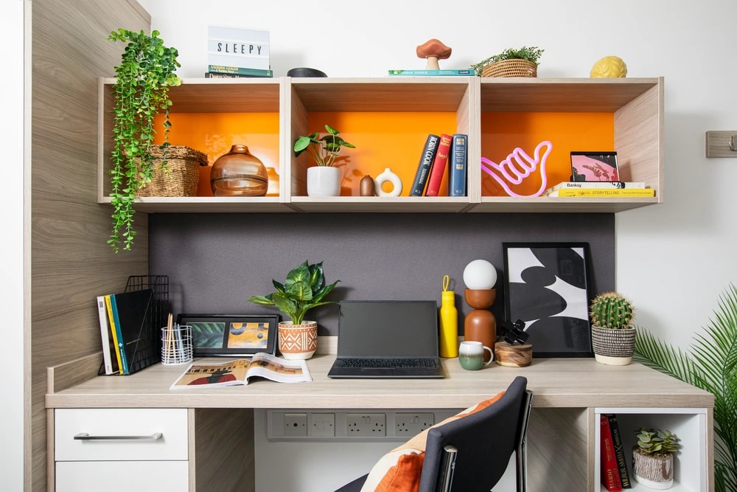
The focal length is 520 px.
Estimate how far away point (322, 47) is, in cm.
188.4
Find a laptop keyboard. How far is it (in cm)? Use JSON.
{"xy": [386, 363], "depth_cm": 166.5}
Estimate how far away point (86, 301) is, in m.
1.54
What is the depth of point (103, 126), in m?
1.60
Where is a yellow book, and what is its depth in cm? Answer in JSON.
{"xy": [604, 192], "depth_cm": 159.5}
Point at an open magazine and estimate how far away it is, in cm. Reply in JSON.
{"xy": [243, 372], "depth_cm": 157.6}
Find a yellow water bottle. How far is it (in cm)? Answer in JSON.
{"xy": [448, 322], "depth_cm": 176.5}
